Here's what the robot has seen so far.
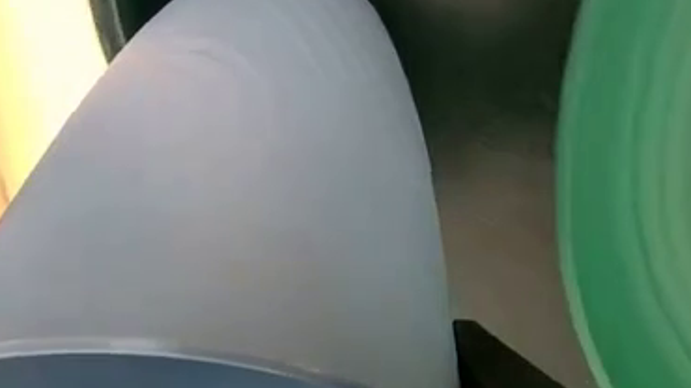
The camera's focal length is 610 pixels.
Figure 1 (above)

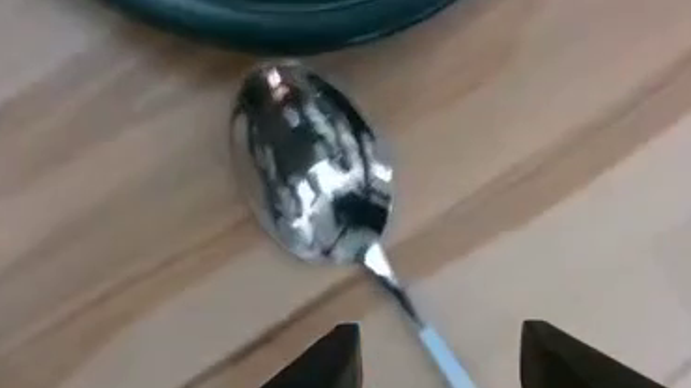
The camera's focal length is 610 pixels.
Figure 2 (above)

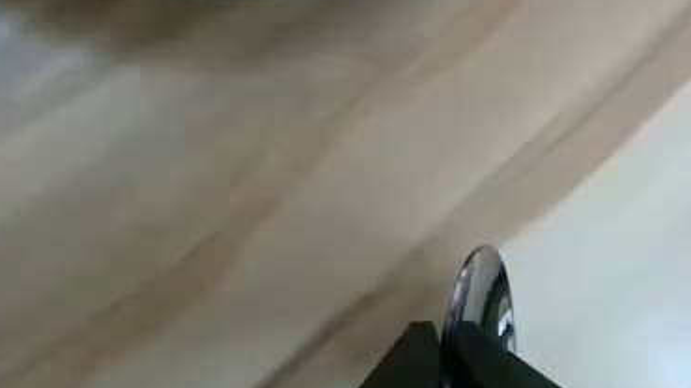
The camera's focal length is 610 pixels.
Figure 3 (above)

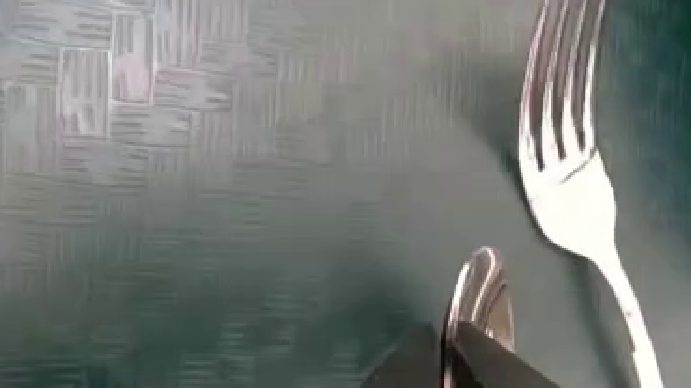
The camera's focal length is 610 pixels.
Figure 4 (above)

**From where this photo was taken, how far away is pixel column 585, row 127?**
15.9 centimeters

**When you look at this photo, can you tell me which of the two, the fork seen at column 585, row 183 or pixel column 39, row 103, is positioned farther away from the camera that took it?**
the fork seen at column 585, row 183

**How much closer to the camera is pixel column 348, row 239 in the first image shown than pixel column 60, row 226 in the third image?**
2.4 centimeters

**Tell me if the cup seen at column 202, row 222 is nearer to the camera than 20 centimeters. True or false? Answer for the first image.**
true

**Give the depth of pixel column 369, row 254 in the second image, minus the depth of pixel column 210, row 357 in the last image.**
3.2 centimeters

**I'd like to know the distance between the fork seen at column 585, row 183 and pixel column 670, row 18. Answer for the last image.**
5.9 centimeters

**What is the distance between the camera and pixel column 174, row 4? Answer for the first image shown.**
12.0 centimeters

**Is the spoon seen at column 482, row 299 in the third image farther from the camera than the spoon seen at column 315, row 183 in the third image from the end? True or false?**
false

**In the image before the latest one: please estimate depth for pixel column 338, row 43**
12.1 centimeters

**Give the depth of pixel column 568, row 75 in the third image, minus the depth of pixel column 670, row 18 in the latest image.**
-3.3 centimeters

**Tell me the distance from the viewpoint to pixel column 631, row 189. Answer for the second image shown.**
17.9 centimeters

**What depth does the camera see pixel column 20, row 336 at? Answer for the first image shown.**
6.4 centimeters

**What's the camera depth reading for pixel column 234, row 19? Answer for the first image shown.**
10.9 centimeters

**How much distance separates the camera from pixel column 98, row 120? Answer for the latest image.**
12.4 centimeters

